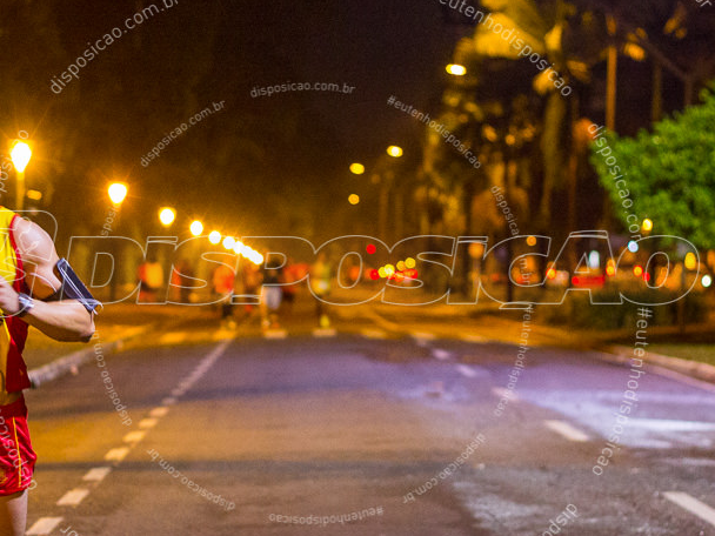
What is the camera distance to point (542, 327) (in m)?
40.6

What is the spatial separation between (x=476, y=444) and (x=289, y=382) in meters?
7.76

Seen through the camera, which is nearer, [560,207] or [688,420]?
[688,420]

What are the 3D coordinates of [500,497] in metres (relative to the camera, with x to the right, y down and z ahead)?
(1.04, 1.67, 10.31)

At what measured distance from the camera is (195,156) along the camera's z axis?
40368 mm

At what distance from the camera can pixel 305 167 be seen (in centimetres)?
5330

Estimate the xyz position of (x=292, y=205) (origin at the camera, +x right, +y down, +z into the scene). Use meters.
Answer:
(-2.71, -2.60, 58.65)

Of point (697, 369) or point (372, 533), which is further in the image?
point (697, 369)

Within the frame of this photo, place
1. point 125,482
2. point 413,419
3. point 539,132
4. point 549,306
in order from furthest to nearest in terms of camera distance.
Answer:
point 539,132 → point 549,306 → point 413,419 → point 125,482

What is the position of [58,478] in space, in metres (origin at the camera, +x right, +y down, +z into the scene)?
(-2.41, 1.70, 11.28)

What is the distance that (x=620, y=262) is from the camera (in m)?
57.9

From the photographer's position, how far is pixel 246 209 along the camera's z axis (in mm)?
53588

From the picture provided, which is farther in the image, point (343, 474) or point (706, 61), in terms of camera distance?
point (706, 61)

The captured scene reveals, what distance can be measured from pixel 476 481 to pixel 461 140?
185ft

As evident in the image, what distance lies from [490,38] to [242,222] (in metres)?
24.1

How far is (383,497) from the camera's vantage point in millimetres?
10285

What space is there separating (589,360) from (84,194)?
2006 centimetres

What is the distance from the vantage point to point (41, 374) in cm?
2203

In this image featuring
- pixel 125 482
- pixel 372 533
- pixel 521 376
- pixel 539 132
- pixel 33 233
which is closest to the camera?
pixel 33 233

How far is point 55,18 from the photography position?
23.7m

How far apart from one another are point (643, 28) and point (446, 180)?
30579 mm

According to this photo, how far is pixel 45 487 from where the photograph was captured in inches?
427

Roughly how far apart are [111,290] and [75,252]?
2.29 metres
